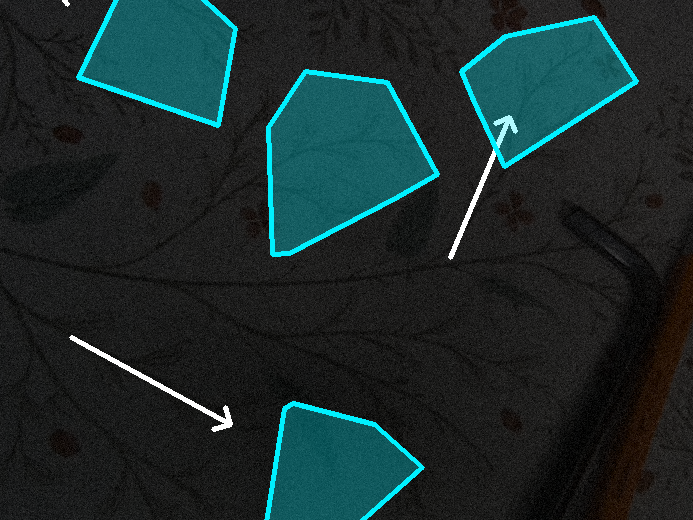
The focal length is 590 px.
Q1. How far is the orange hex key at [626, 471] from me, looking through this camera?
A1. ~173 millimeters

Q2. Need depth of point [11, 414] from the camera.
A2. ~183 millimeters

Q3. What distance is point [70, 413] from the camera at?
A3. ~183 millimeters

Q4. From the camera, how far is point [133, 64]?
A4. ~215 millimeters

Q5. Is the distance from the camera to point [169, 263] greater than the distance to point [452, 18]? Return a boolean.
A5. false

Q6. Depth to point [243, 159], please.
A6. ~208 millimeters

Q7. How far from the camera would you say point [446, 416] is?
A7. ~187 millimeters

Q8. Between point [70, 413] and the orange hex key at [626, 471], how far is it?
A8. ~165 millimeters

